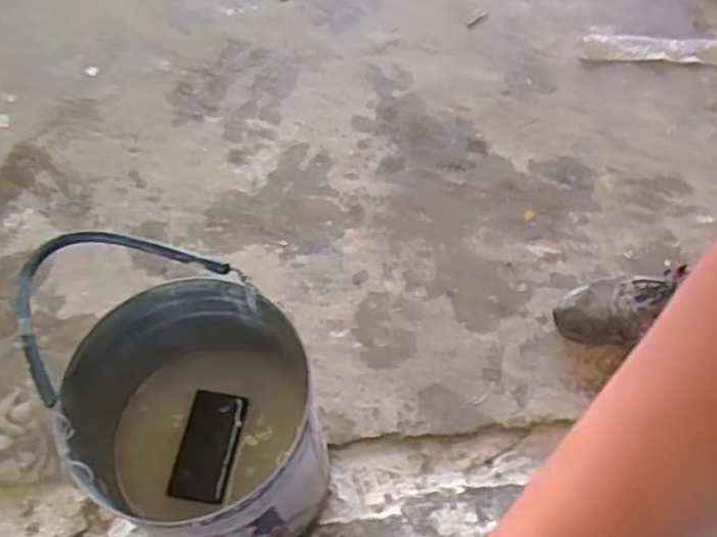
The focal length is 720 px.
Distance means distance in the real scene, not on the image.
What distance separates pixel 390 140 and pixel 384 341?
16.11 inches

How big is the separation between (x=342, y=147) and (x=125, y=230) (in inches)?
16.75

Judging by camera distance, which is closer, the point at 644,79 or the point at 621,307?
the point at 621,307

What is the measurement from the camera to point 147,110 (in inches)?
56.07

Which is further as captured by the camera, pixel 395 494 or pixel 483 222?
pixel 483 222

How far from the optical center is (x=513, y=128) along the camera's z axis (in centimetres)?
138.7

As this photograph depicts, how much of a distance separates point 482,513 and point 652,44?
1047 millimetres

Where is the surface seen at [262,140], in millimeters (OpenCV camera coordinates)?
(-185, -244, 1376)

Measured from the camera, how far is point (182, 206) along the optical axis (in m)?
1.290

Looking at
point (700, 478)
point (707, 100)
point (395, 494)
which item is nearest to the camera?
point (700, 478)

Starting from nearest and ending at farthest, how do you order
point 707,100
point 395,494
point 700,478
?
point 700,478, point 395,494, point 707,100

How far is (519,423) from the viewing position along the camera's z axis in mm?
1101

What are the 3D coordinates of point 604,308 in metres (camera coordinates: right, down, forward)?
(0.386, 0.064, 1.129)

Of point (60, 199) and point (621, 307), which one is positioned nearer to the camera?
point (621, 307)

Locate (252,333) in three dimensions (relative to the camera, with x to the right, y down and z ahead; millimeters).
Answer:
(-142, 87, 965)

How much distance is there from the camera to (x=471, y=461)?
3.536 ft

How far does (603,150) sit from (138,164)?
87.8cm

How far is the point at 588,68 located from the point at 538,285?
51.2 cm

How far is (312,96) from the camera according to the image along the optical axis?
1.425 m

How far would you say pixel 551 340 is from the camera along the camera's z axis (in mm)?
1156

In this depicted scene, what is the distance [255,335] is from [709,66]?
1111mm

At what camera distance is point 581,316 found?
3.740 feet

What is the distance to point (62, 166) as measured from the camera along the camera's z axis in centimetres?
135.8
